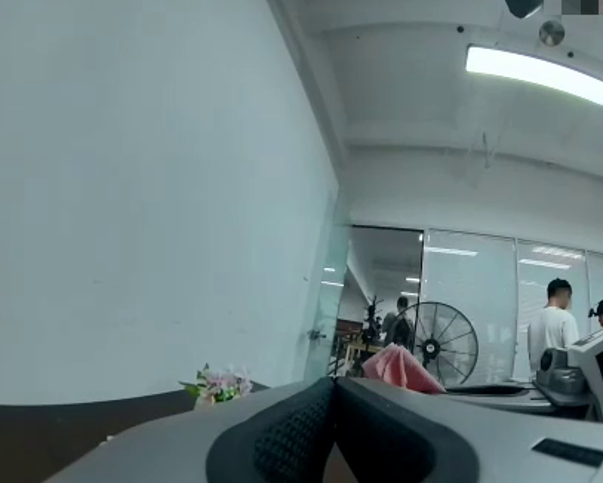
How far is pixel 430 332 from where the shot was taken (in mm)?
1713

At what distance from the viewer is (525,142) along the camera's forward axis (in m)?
2.182

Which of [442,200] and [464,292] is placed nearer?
[464,292]

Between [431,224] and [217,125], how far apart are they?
288.2 centimetres

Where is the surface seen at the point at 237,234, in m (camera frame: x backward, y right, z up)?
(-1.064, -0.302, 0.034)

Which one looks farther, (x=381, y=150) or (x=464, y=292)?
(x=381, y=150)

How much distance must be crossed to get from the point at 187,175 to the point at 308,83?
1944 mm

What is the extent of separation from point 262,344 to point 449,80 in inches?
128.79

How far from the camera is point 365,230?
3.322 m

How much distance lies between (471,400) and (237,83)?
1.273 metres

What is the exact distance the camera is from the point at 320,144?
6.736 feet

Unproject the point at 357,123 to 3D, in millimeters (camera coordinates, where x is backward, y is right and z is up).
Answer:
(-3179, 804, 1811)

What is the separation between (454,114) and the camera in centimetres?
240.1

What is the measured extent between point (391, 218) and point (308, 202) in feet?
5.492

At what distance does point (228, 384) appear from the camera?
0.546m

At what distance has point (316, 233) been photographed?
2100 mm

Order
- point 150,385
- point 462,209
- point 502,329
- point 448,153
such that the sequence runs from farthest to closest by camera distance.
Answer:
point 448,153 > point 462,209 > point 502,329 > point 150,385

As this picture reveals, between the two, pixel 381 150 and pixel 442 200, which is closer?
pixel 442 200

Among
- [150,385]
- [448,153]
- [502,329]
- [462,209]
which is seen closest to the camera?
[150,385]

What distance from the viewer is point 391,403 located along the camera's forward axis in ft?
0.222

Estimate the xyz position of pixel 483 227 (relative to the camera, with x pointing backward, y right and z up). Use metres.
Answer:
(-2.504, 2.494, 0.269)

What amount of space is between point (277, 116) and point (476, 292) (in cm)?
294.3

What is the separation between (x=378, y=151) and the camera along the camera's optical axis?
11.379ft
